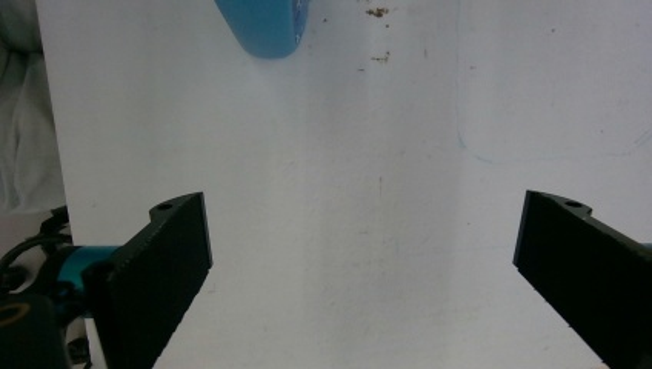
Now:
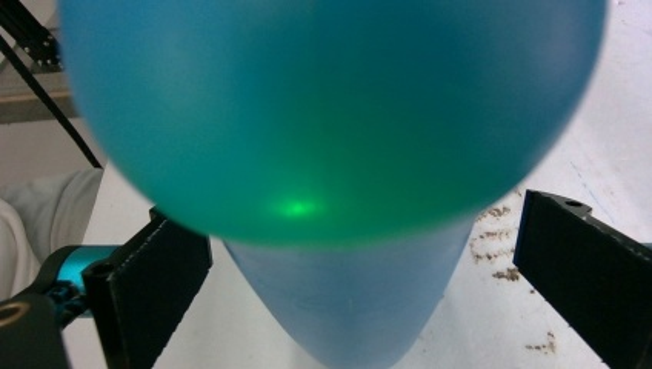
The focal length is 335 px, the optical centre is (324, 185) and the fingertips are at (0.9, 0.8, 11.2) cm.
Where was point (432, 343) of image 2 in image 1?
[317, 50]
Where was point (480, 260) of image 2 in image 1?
[361, 0]
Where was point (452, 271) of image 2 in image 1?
[339, 3]
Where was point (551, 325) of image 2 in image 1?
[390, 47]
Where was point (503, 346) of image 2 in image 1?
[358, 56]
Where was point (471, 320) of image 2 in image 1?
[343, 39]
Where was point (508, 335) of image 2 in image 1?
[363, 50]
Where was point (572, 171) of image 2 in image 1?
out of view
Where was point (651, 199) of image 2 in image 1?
out of view
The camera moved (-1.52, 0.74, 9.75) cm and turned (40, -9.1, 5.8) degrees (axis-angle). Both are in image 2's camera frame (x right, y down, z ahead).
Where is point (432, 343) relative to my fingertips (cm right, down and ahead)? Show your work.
In image 1: (317, 50)
Lens distortion: small
Corrected for the turn = (317, 50) rotated by (-40, 9.1, -5.8) degrees = (371, 293)
Parallax in x = 371 − 432 = -61 px
Pixels from centre = 371 − 324 = 47 px
Depth = (focal length × move right − pixels from centre × move ahead) ÷ parallax = (335 × (-1.52) − 47 × 9.75) ÷ (-61) = (-509.2 − 458.25) ÷ (-61) = -967.45 ÷ (-61) = 15.9 cm
Right of the camera = (x − centre x) × depth ÷ focal length = (432 − 324) × 15.9 ÷ 335 = 5.1 cm
Down from the camera = (y − centre y) × depth ÷ focal length = (343 − 185) × 15.9 ÷ 335 = 7.5 cm
Offset = (right, down, depth) − fingertips = (5.1, 7.5, 15.9) − (0.9, 0.8, 11.2) = (4.2, 6.7, 4.7) cm
Between the fingers? no
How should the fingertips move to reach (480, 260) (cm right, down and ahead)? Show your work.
In image 1: (361, 0)
Lens distortion: small
Corrected for the turn = (361, 0) rotated by (-40, 9.1, -5.8) degrees = (405, 244)
Parallax in x = 405 − 480 = -75 px
Pixels from centre = 405 − 324 = 81 px
Depth = (focal length × move right − pixels from centre × move ahead) ÷ parallax = (335 × (-1.52) − 81 × 9.75) ÷ (-75) = (-509.2 − 789.75) ÷ (-75) = -1298.95 ÷ (-75) = 17.3 cm
Right of the camera = (x − centre x) × depth ÷ focal length = (480 − 324) × 17.3 ÷ 335 = 8.1 cm
Down from the camera = (y − centre y) × depth ÷ focal length = (260 − 185) × 17.3 ÷ 335 = 3.9 cm
Offset = (right, down, depth) − fingertips = (8.1, 3.9, 17.3) − (0.9, 0.8, 11.2) = (7.2, 3.1, 6.1) cm
Between the fingers? no
